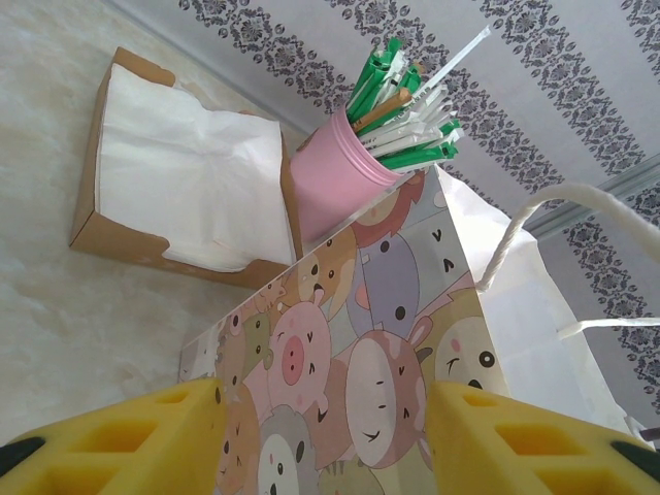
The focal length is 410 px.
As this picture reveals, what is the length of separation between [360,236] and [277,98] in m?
0.521

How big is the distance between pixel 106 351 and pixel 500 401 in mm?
307

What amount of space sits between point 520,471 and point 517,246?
0.218 meters

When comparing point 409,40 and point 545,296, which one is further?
point 409,40

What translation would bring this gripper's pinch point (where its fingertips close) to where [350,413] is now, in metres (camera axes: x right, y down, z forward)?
(0.011, 0.037, 0.084)

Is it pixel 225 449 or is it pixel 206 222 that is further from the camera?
pixel 206 222

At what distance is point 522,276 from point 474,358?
0.129 metres

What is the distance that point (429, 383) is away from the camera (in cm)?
15.2

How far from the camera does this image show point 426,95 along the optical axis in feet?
1.482

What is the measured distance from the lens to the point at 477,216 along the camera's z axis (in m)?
0.225

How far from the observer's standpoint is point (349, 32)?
58.6 cm

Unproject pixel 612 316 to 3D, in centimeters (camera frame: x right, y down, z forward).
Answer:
(56.1, 12.6, 78.0)

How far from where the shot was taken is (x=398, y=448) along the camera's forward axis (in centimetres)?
15.3

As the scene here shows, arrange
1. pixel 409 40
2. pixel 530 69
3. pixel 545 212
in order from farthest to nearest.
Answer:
pixel 545 212 > pixel 530 69 > pixel 409 40

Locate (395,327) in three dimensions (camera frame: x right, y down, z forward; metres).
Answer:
(0.031, 0.033, 0.174)

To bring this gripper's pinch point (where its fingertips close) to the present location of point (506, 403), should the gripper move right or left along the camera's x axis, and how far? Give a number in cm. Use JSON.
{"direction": "right", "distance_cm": 3.5}

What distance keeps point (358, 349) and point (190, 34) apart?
0.562m

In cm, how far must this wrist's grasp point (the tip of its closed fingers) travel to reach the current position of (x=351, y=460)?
9.3

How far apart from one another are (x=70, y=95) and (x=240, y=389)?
1.124ft

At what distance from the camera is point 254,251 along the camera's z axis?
1.291 feet

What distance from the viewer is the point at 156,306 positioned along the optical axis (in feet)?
1.156

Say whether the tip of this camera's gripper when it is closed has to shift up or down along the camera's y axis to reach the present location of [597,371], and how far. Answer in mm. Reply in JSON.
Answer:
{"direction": "down", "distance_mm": 28}

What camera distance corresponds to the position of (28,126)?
0.352 m

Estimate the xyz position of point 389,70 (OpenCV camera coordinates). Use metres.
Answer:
(0.066, -0.181, 0.405)

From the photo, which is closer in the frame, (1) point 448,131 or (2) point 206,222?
(2) point 206,222

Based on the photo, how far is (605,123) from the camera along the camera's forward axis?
2.411 feet

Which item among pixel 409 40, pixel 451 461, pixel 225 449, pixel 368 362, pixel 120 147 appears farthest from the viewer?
pixel 409 40
